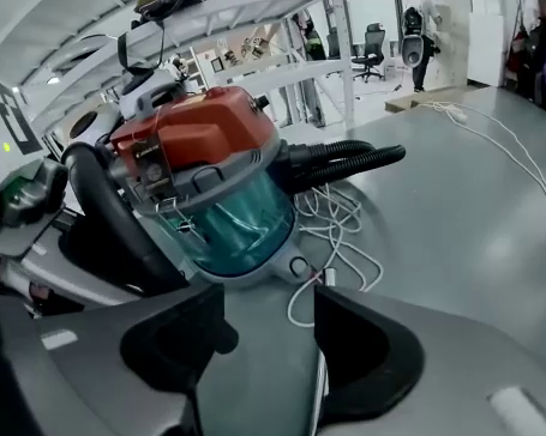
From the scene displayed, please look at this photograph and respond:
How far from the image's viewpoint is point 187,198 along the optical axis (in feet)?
0.757

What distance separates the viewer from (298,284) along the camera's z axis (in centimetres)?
44.8

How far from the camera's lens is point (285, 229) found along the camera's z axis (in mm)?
421

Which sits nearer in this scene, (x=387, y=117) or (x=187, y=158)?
(x=187, y=158)

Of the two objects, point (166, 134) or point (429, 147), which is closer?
point (166, 134)

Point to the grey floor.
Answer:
(461, 232)

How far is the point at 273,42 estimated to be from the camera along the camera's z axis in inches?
40.75

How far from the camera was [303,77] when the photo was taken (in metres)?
0.674

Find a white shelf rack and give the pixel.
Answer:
[245,2]

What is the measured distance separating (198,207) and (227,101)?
0.510 ft

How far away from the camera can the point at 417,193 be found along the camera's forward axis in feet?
1.716

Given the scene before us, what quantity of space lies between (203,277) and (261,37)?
5.368 ft

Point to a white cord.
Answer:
(335, 237)

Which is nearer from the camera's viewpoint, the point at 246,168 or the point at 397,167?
the point at 246,168

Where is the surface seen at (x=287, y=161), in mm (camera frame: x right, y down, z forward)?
(28, -107, 329)

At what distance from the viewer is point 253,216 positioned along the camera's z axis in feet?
1.097

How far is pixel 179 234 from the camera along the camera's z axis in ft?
0.893

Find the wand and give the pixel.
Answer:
(321, 387)

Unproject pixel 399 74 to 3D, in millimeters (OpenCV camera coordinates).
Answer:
(2676, -2885, 2618)

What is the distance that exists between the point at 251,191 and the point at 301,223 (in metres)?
0.295

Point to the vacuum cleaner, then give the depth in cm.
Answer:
(202,176), 22.6 cm

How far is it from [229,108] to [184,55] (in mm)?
5576
